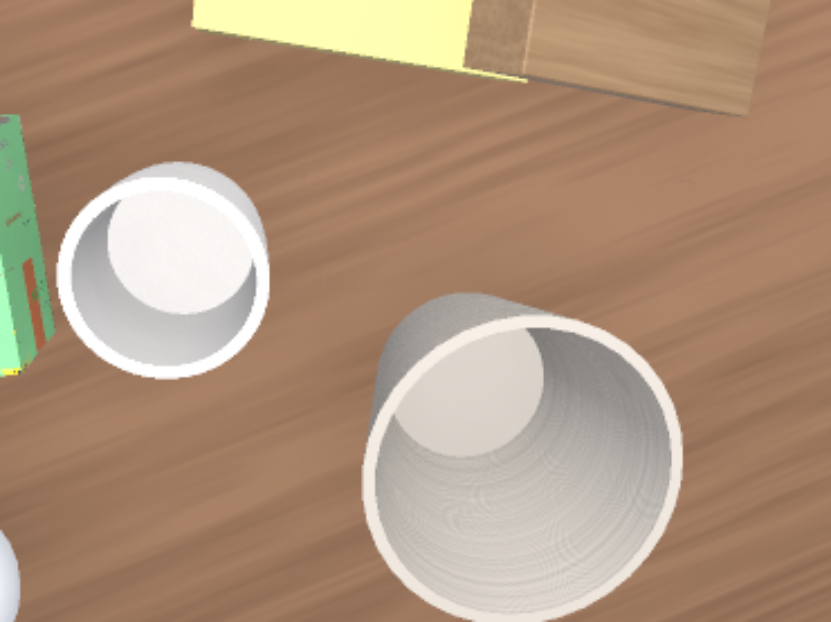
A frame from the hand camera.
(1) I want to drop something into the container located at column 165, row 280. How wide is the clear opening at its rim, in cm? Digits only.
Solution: 4.3
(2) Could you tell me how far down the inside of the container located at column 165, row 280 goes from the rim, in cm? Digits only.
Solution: 5.4
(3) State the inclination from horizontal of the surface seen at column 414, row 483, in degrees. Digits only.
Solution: 82
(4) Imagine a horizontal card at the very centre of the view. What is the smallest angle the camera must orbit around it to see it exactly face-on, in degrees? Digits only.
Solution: 15
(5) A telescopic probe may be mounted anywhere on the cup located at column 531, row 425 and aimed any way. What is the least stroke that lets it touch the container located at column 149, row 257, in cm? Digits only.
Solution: 3.4
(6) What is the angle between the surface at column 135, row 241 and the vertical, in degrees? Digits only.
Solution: 90
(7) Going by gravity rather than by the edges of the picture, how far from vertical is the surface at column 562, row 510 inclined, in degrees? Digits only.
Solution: 8
